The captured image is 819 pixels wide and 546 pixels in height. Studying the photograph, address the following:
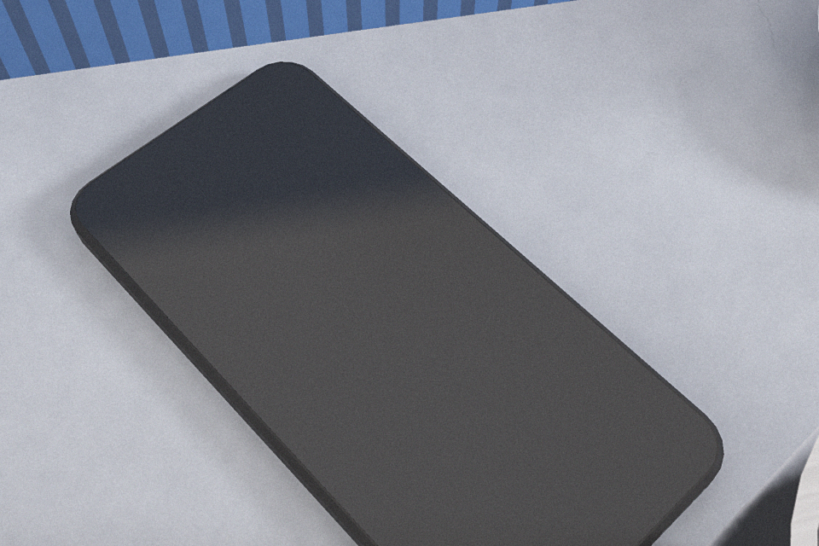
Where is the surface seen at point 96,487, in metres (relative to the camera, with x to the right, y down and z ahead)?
(-0.069, 0.047, 0.232)

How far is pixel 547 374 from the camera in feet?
0.778

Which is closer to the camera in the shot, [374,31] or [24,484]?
[24,484]

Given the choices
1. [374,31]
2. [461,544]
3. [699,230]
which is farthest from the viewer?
[374,31]

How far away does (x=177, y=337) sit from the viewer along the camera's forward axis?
242 millimetres

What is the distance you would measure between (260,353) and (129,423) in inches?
1.34

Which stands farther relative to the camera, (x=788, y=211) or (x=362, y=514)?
(x=788, y=211)

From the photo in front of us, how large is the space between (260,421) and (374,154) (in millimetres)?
76

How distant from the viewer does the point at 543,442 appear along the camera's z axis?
0.752ft

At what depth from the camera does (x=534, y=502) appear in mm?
222

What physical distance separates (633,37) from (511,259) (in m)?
0.089

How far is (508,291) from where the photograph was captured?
24.8 centimetres

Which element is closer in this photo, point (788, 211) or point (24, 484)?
point (24, 484)

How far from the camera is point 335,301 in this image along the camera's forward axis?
24.6 centimetres

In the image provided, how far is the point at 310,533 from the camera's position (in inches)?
8.94

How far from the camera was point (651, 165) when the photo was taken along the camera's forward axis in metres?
0.276

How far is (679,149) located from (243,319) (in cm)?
12.4

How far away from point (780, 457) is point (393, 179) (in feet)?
0.370

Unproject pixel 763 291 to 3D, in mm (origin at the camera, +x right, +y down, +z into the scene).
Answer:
(87, 5, 258)

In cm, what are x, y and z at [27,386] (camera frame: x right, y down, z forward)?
(-8.9, 2.6, 24.4)

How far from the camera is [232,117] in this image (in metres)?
0.273

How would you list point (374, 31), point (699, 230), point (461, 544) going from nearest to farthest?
point (461, 544), point (699, 230), point (374, 31)

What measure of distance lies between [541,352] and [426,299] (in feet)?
0.097
